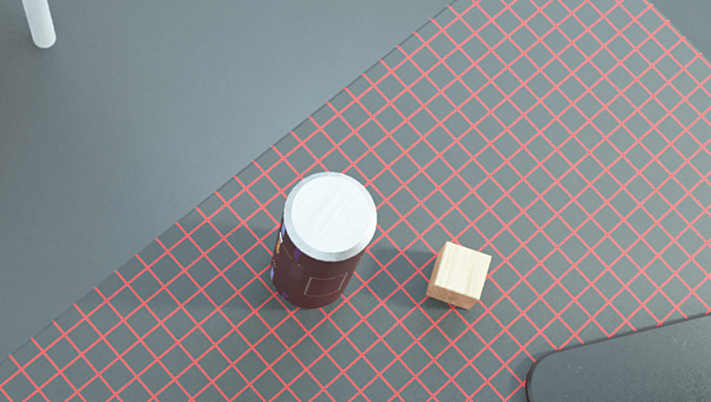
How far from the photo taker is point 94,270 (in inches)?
58.90

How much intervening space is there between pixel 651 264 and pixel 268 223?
0.267m

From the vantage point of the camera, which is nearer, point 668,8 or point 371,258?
point 371,258

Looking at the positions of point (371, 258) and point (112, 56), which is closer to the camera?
point (371, 258)

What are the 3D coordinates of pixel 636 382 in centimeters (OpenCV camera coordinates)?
(18.7, 12.1, 81.7)

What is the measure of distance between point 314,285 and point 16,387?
0.203 m

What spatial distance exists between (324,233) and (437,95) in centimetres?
21.8

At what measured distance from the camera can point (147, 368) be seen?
2.587ft

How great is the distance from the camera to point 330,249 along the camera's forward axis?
0.688 metres

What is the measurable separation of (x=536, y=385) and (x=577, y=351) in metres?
0.037

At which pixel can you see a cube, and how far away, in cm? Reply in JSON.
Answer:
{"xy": [458, 275], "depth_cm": 80.1}

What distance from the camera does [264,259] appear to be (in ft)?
2.690

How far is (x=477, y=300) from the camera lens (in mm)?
800

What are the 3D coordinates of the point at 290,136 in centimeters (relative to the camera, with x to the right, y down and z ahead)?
(-4.5, -4.4, 84.8)

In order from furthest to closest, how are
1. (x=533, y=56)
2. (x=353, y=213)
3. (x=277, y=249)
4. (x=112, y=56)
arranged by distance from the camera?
(x=112, y=56)
(x=533, y=56)
(x=277, y=249)
(x=353, y=213)

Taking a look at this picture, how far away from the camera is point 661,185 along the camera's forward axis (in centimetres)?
87.3

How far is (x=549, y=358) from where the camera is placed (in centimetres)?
81.4

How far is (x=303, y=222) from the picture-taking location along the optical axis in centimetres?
69.1
